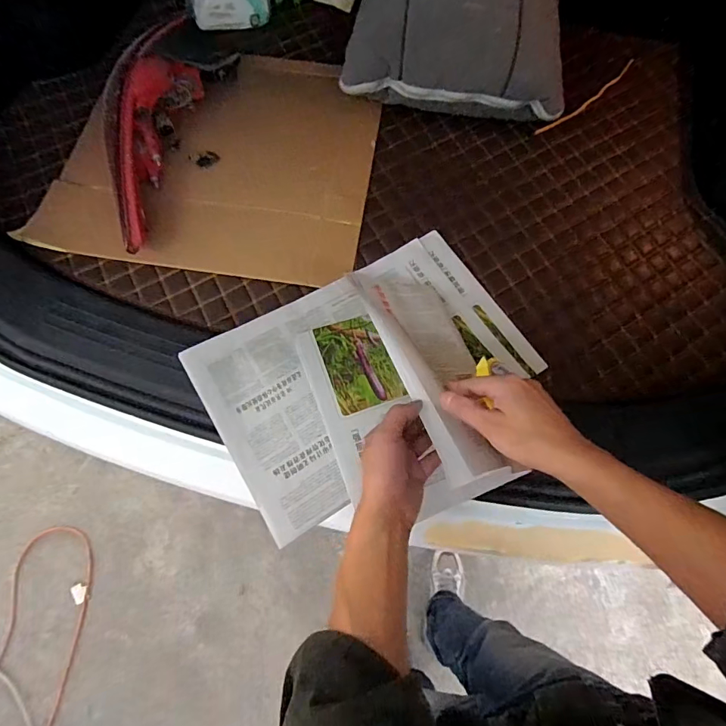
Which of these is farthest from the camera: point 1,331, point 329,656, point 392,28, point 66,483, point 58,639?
point 66,483

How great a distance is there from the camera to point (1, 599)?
49.21 inches

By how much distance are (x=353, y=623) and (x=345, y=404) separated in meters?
0.27

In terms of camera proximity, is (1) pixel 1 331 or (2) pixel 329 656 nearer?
(2) pixel 329 656

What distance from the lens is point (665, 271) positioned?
2.193 feet

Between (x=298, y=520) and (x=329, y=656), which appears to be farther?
(x=298, y=520)

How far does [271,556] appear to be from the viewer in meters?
1.27

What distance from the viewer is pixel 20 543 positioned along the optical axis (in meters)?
1.31

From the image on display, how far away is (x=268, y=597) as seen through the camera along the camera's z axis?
1243 millimetres

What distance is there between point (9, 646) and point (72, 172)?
1.26m

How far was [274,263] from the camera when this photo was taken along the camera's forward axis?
2.186 ft

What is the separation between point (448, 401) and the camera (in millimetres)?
412

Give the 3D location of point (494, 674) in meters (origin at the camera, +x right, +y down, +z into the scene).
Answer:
(0.195, 0.459, 0.664)

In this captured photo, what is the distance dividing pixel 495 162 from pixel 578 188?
0.14m

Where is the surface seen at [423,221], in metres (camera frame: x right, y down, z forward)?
(0.097, -0.229, 0.701)

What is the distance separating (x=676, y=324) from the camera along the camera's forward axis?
0.64m

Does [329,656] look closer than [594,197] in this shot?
Yes

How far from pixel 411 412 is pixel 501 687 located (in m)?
0.48

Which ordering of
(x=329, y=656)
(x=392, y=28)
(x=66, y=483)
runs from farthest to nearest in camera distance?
(x=66, y=483) > (x=392, y=28) > (x=329, y=656)

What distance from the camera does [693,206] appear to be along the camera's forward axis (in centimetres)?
70.2

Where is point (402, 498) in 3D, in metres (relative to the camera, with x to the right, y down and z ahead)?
(0.036, 0.123, 0.406)

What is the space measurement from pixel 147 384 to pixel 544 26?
2.696 feet

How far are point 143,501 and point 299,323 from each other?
40.67 inches
